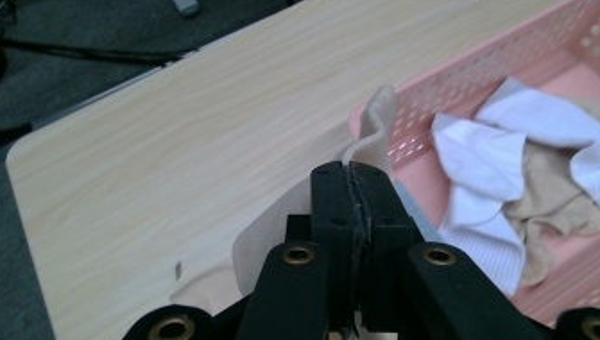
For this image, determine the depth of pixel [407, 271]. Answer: 7.3 cm
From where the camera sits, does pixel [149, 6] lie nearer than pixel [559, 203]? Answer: nope
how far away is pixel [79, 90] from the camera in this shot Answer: 128.2 cm
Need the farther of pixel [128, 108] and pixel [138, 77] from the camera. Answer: pixel [138, 77]
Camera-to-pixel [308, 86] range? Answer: 41.9 cm
